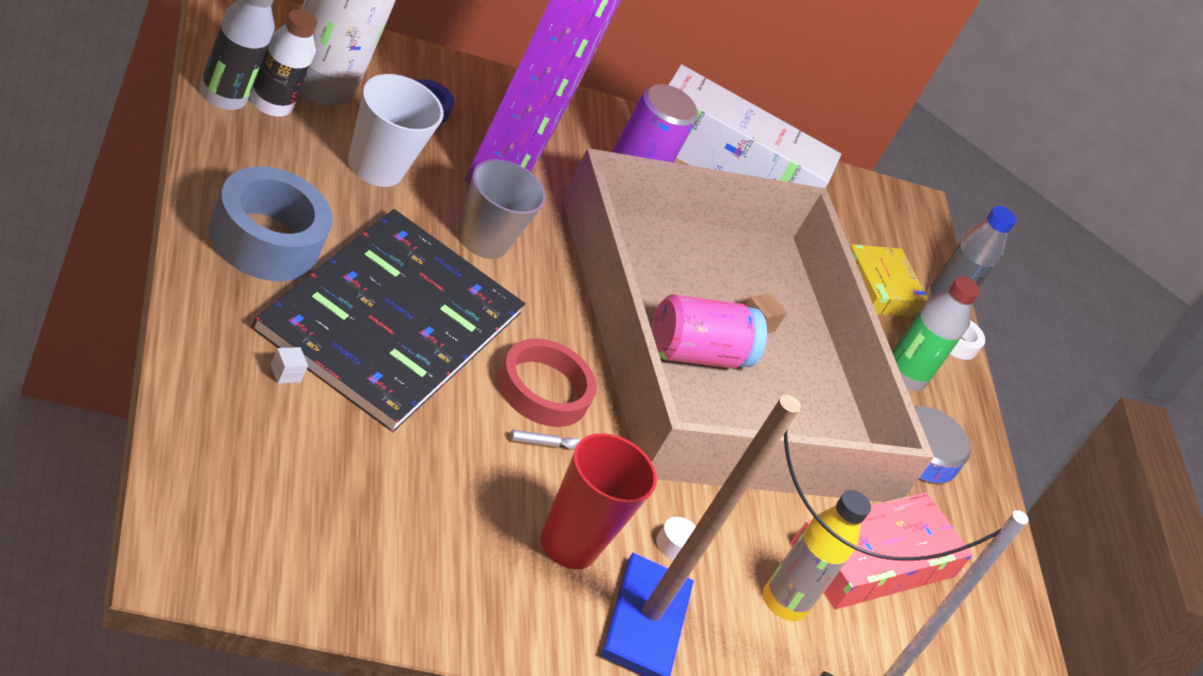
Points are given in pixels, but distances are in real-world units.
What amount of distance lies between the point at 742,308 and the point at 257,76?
0.564 meters

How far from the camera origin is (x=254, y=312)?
2131 millimetres

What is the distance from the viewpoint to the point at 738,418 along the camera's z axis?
2297 mm

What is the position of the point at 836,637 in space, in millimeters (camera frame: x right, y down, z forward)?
(226, 288, 2134)

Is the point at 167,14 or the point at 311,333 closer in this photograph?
the point at 311,333

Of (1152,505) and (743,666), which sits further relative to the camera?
(1152,505)

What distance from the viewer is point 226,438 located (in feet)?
6.578

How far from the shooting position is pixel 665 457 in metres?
2.166

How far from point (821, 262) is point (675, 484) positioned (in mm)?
413

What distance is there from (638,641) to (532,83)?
2.035ft

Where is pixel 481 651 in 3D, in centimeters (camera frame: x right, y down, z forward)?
(-10.5, 27.5, 194.9)

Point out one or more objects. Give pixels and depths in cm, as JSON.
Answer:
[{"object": "cup", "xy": [392, 128], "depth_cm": 226.6}]

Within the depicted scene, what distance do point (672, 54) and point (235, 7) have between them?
0.750m

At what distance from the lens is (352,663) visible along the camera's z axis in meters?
1.897

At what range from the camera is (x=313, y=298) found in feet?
7.069

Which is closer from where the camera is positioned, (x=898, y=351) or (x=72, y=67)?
(x=898, y=351)

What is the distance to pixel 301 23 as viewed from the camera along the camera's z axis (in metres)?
2.283

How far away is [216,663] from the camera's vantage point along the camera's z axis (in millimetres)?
3019
